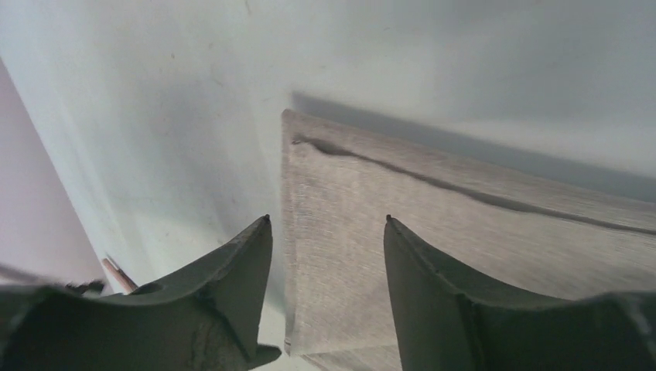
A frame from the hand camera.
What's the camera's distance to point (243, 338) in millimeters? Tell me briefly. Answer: Depth: 101mm.
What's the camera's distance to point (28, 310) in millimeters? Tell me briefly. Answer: Depth: 33mm.
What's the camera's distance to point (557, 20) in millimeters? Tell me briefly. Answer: Depth: 129mm.
